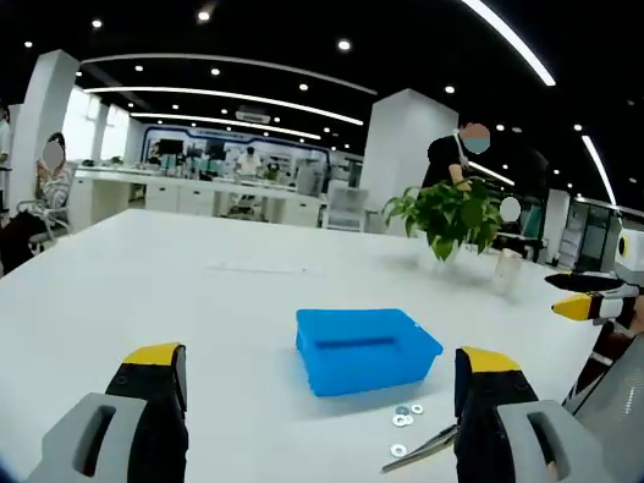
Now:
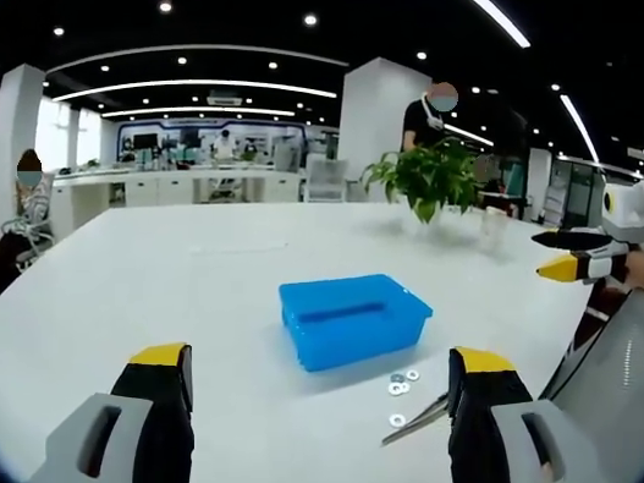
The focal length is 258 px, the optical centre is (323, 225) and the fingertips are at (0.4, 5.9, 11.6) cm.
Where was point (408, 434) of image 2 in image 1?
[408, 464]
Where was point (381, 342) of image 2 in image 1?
[390, 375]
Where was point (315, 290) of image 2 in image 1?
[331, 318]
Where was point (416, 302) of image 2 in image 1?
[427, 339]
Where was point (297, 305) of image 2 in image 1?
[312, 331]
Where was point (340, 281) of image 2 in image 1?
[355, 312]
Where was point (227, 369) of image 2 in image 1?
[236, 386]
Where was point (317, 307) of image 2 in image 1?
[331, 335]
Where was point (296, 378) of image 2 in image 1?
[304, 402]
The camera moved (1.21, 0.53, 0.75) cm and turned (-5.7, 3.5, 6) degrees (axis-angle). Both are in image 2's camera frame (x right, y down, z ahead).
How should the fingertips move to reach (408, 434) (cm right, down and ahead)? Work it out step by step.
In image 1: (408, 464)
Lens distortion: too large to triangulate
Estimated depth ≈ 16.5 cm
Right of the camera ≈ 7.6 cm
Down from the camera ≈ 18.5 cm
From the fingertips = (right, down, depth) - fingertips = (7.6, 18.5, 16.5) - (0.4, 5.9, 11.6) = (7.2, 12.6, 4.9) cm
Would closing now pinch that exact spot? no
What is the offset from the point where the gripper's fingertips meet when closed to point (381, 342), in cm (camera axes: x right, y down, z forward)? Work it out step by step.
In image 1: (390, 375)
Lens distortion: too large to triangulate
Estimated depth ≈ 26.9 cm
Right of the camera ≈ 6.6 cm
Down from the camera ≈ 13.4 cm
From the fingertips = (right, down, depth) - fingertips = (6.6, 13.4, 26.9) - (0.4, 5.9, 11.6) = (6.2, 7.5, 15.3) cm
Would closing now pinch that exact spot? no
